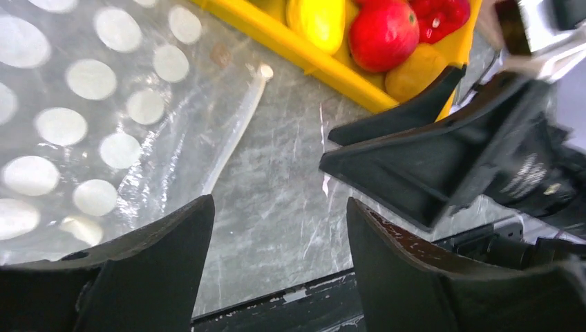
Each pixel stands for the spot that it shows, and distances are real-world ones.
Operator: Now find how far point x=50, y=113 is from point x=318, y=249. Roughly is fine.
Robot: 30 cm.
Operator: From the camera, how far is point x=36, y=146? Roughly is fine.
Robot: 24 cm.
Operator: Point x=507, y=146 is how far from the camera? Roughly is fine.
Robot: 16 cm.
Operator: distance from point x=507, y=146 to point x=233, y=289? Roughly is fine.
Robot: 29 cm.
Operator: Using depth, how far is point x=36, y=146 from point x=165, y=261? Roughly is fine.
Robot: 23 cm.
